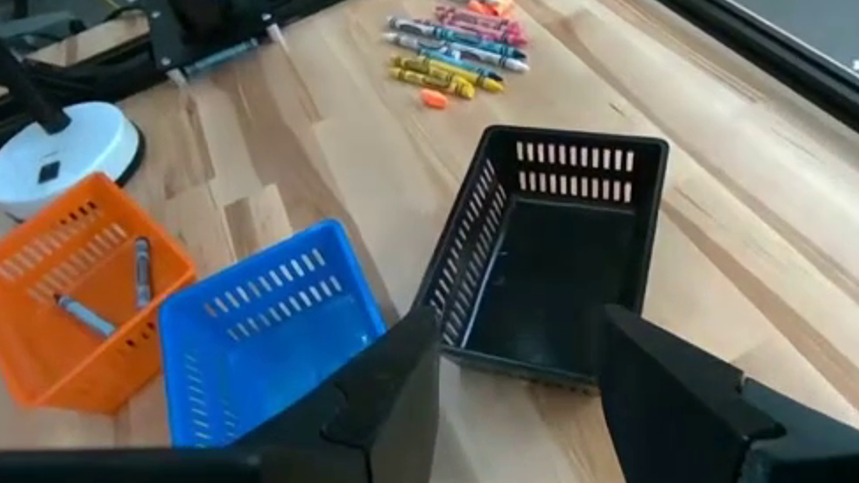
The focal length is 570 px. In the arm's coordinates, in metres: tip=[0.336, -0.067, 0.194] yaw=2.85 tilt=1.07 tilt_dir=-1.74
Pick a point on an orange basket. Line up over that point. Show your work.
Orange basket: pixel (64, 295)
Where the gripper would land: below the picture
Error right in the picture ~ -0.357 m
Error up in the picture ~ 0.173 m
Picture right, in the arm's axes = (cos(yaw), sin(yaw)) = (cos(2.85), sin(2.85)) = (-0.958, 0.287)
Picture up, in the arm's axes = (-sin(yaw), cos(yaw)) = (-0.287, -0.958)
Move = error right * picture right + error up * picture up = -0.357 * (-0.958, 0.287) + 0.173 * (-0.287, -0.958) = (0.292, -0.268) m
New position = tip + move = (0.336, -0.067) + (0.292, -0.268) = (0.628, -0.335) m
Distance to move = sqrt(0.292**2 + (-0.268)**2) = 0.396 m
Already lined up (within 0.02 m)? 0.396 >= 0.02, so no
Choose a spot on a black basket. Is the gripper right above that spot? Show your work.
Black basket: pixel (549, 258)
Where the gripper would land: below the picture
Error right in the picture ~ -0.004 m
Error up in the picture ~ 0.162 m
Picture right, in the arm's axes = (cos(yaw), sin(yaw)) = (cos(2.85), sin(2.85)) = (-0.958, 0.287)
Picture up, in the arm's axes = (-sin(yaw), cos(yaw)) = (-0.287, -0.958)
Move = error right * picture right + error up * picture up = -0.004 * (-0.958, 0.287) + 0.162 * (-0.287, -0.958) = (-0.043, -0.156) m
New position = tip + move = (0.336, -0.067) + (-0.043, -0.156) = (0.293, -0.223) m
Distance to move = sqrt((-0.043)**2 + (-0.156)**2) = 0.162 m
Lined up (within 0.02 m)? 0.162 >= 0.02, so no
